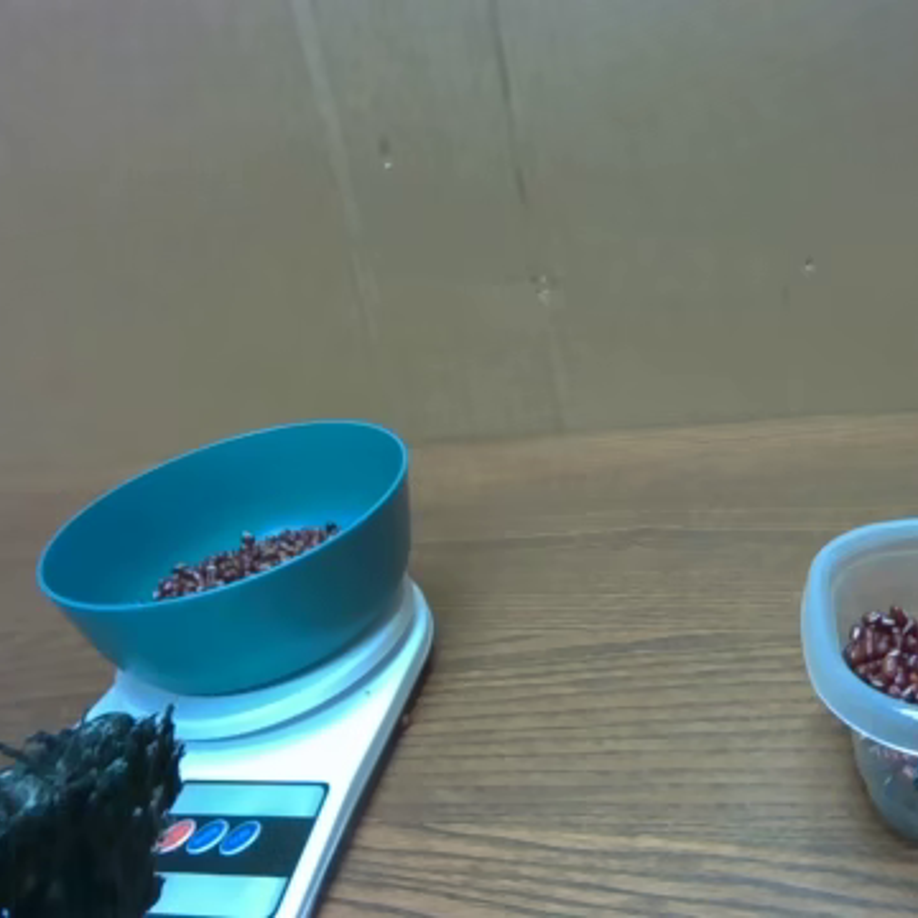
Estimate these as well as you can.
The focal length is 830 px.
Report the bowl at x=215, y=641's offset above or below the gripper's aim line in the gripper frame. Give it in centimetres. 13.2 centimetres down
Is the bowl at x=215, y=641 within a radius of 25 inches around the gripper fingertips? yes
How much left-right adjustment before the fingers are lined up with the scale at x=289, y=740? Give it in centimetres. 12.4 centimetres to the left
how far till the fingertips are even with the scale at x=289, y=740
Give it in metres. 0.194 metres
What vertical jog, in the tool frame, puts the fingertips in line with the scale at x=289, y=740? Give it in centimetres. 18.3 centimetres down
